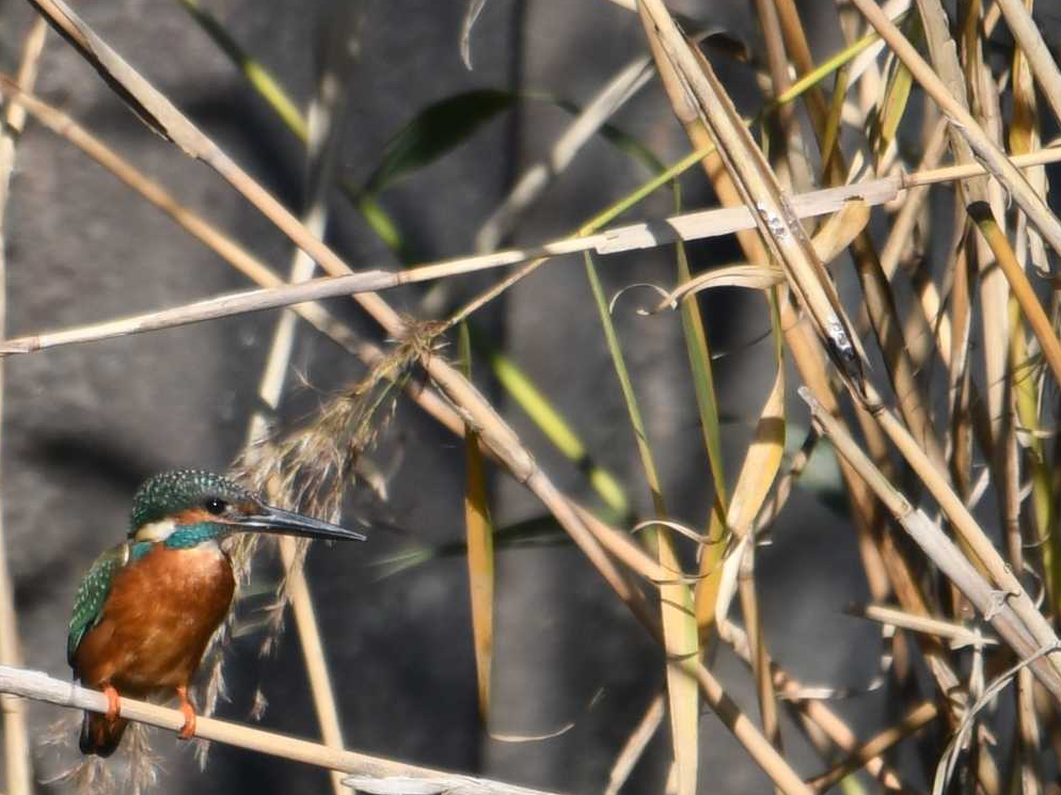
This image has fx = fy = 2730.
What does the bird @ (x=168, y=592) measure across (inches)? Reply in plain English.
The bird @ (x=168, y=592) has a width of 1.8 inches.
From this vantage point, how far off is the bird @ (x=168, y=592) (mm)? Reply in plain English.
The range from the camera to the bird @ (x=168, y=592) is 951 millimeters.
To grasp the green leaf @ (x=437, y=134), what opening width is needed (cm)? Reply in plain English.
The physical width of the green leaf @ (x=437, y=134) comes out to 1.4 centimeters.
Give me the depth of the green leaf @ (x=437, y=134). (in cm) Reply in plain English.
The estimated depth of the green leaf @ (x=437, y=134) from the camera is 76.8 centimeters.
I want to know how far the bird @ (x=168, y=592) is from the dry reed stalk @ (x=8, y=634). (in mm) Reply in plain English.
distance from the bird @ (x=168, y=592) to the dry reed stalk @ (x=8, y=634) is roughly 118 millimeters
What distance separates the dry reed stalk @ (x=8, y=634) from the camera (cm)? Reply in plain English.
The dry reed stalk @ (x=8, y=634) lies at roughly 84.2 centimeters from the camera.
